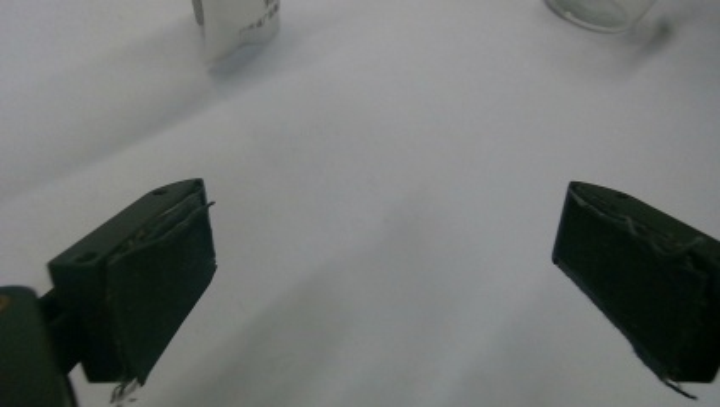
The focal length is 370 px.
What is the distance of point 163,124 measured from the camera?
0.583 feet

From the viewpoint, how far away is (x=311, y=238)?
0.514 feet

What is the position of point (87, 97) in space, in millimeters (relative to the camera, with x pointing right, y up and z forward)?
(-134, 53, 180)

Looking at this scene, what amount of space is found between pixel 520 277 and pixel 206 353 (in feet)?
0.426

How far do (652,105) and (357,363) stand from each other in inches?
10.04

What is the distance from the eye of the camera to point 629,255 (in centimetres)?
7.0

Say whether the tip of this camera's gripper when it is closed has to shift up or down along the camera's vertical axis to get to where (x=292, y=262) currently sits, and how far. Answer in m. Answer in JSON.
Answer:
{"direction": "down", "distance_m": 0.022}

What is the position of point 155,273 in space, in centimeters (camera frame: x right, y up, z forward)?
(-3.9, -1.3, 6.9)

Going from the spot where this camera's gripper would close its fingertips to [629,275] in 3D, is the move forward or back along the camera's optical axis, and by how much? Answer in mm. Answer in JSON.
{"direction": "back", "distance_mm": 41}

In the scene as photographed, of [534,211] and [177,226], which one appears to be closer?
[177,226]

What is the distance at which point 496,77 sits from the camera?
0.235 m

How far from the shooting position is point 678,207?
7.75 inches

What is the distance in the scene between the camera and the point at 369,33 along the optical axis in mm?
241

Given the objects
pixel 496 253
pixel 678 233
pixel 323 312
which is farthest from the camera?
pixel 496 253

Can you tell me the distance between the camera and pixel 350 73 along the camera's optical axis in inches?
8.54

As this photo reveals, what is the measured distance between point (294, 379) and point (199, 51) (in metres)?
0.182

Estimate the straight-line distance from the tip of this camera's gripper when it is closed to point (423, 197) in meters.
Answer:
0.069

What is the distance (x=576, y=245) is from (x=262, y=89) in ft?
0.561

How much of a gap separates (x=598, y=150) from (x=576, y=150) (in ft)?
0.049

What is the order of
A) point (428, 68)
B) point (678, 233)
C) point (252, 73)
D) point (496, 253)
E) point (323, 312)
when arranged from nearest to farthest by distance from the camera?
1. point (678, 233)
2. point (323, 312)
3. point (496, 253)
4. point (252, 73)
5. point (428, 68)

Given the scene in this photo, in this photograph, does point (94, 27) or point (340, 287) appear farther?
point (94, 27)

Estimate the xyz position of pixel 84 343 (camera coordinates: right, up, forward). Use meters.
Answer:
(-0.046, -0.023, 0.061)

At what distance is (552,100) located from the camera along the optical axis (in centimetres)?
23.0

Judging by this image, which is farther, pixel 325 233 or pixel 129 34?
pixel 129 34

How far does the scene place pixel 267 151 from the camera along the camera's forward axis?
178mm

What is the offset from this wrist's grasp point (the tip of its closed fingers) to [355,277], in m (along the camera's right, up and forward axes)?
(-0.012, -0.028, 0.039)

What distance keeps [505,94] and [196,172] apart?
183mm
